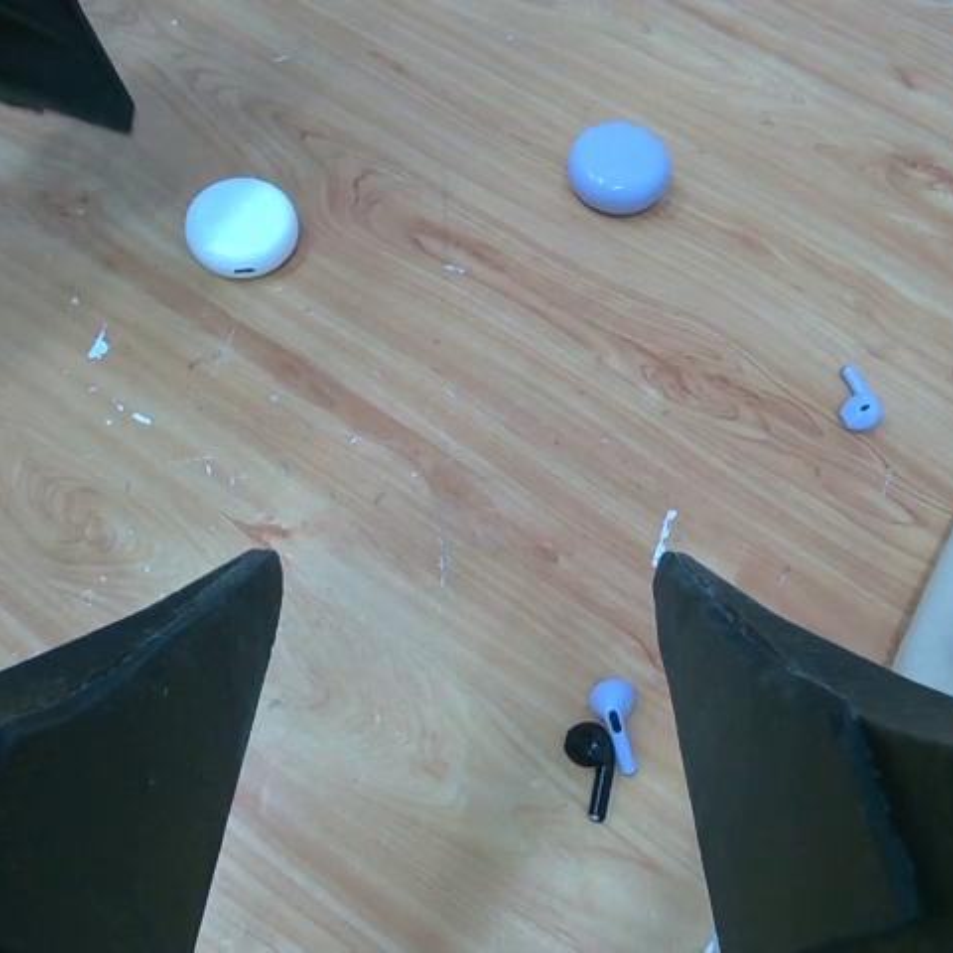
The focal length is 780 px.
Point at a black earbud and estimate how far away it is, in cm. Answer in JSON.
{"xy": [590, 745], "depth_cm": 27.1}
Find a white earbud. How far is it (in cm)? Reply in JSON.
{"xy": [864, 411], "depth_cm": 33.0}
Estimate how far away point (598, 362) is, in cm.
34.4
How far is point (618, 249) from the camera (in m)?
0.371
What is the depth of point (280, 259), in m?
0.345
